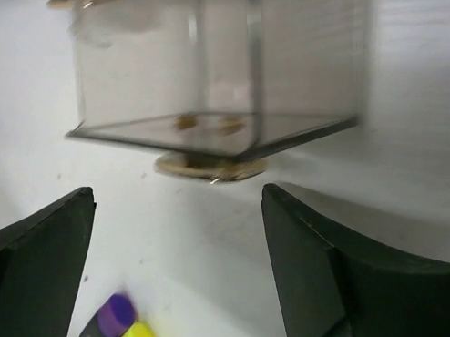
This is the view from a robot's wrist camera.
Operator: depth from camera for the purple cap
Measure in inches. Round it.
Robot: ~10 inches.
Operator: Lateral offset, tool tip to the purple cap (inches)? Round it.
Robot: 2 inches left.
